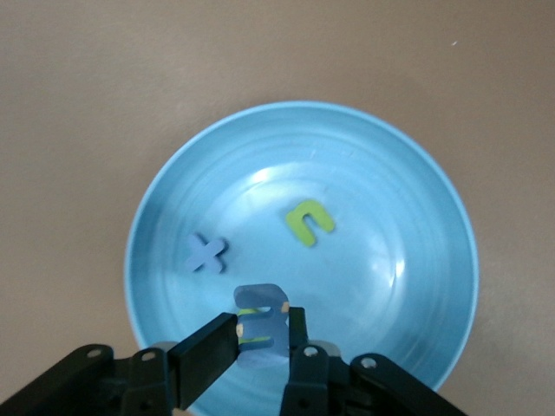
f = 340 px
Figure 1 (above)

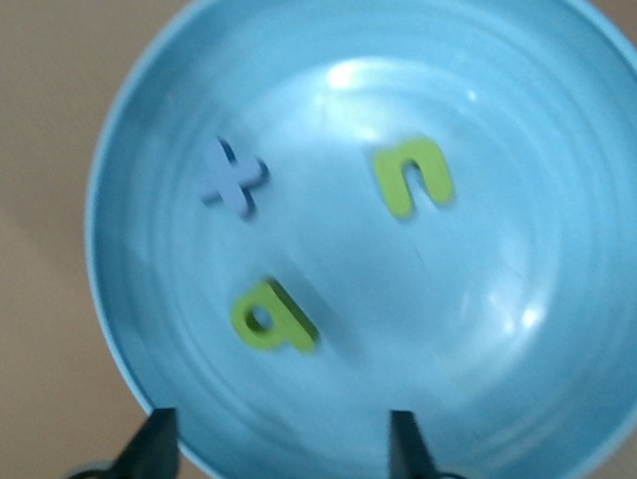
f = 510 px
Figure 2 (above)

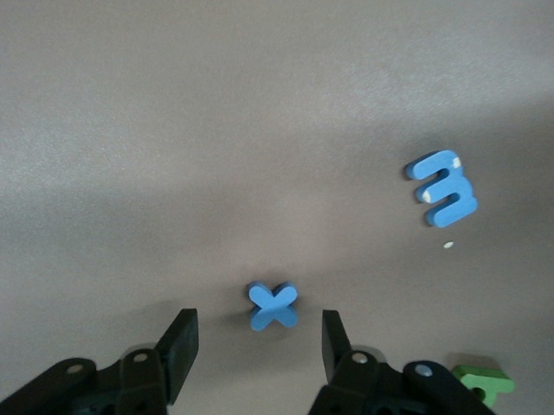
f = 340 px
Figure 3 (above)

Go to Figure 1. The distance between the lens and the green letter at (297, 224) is 205 mm.
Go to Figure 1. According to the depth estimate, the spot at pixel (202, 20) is 209 mm from the camera.
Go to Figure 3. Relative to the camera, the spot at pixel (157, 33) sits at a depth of 153 mm.
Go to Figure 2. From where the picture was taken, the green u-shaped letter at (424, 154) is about 174 mm away.
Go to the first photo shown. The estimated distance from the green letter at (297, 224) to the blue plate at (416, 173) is 74 mm.
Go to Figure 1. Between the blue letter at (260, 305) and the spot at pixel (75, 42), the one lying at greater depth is the spot at pixel (75, 42).
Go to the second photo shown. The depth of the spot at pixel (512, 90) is 166 mm.
